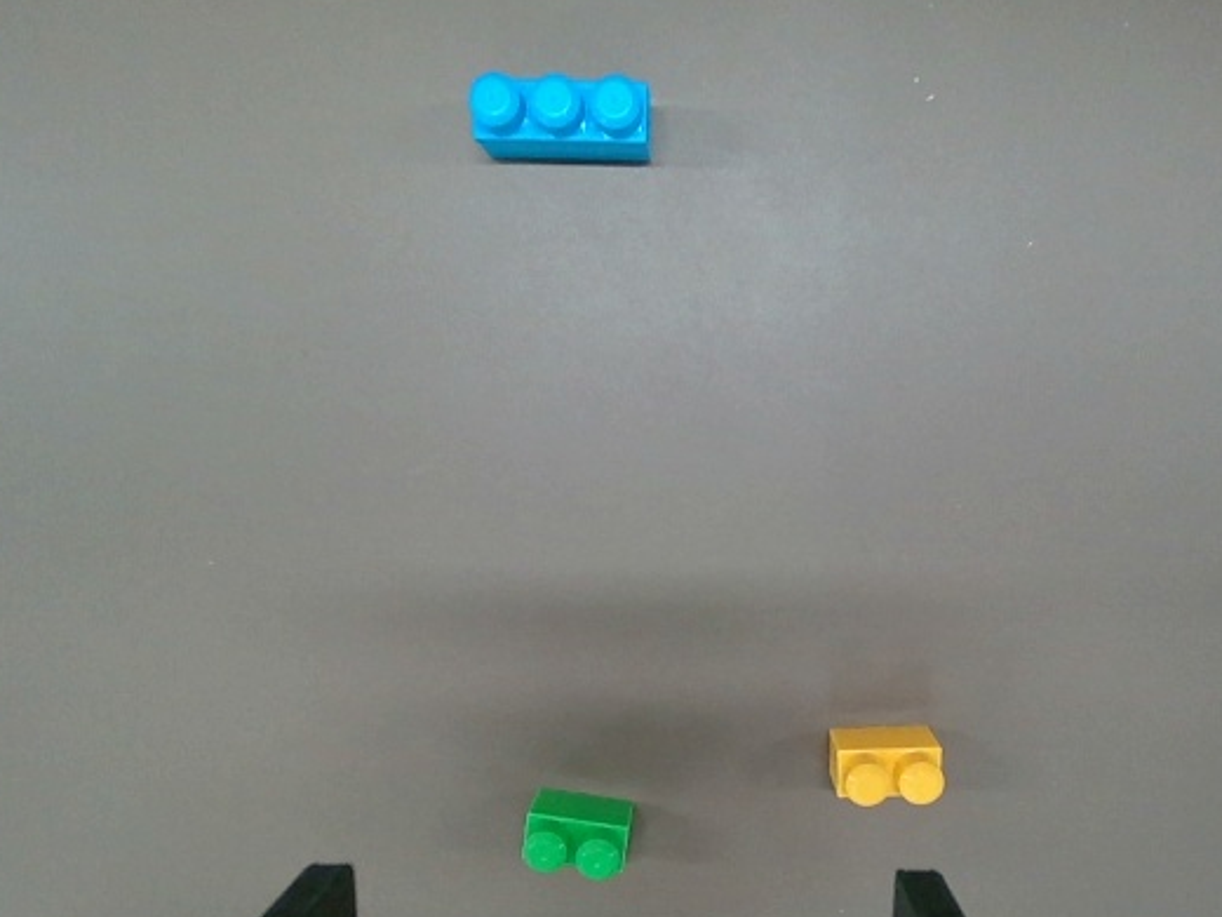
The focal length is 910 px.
Verify: width of the green brick at (579,833) > 9 centimeters?
A: Yes
B: No
B
As seen in the photo, which lies farther from the camera: the blue brick at (558,116) or the green brick at (579,833)?
A: the green brick
B: the blue brick
A
Find the real distance, not the image one, between the green brick at (579,833) and the yellow block at (889,762).
A: 13.3 centimeters
B: 19.0 centimeters
C: 9.3 centimeters
B
Can you estimate how long the green brick at (579,833) is?
A: 4.3 centimeters
B: 2.9 centimeters
C: 6.5 centimeters
C
What distance is the yellow block from the camera at?
A: 82.2 centimeters
B: 53.9 centimeters
C: 35.3 centimeters
D: 125.4 centimeters
B
